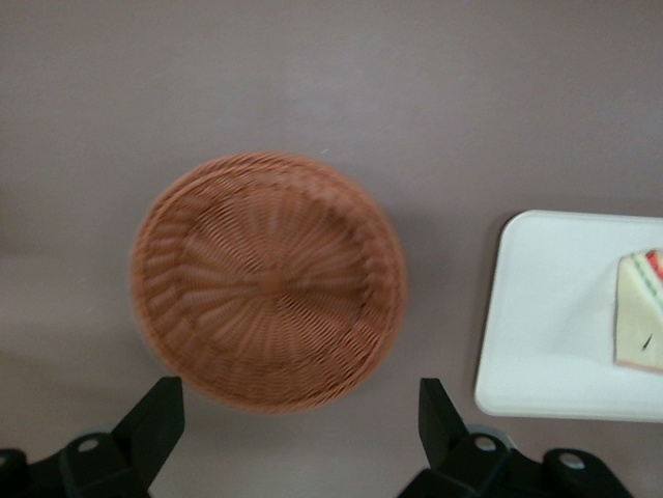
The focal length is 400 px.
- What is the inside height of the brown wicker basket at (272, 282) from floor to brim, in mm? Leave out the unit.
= 48
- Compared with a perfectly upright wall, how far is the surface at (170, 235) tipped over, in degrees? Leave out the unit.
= 32
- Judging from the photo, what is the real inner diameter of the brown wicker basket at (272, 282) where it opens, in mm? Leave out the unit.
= 273
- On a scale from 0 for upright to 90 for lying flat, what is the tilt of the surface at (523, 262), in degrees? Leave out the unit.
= 89
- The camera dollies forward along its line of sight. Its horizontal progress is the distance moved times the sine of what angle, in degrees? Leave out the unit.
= 14
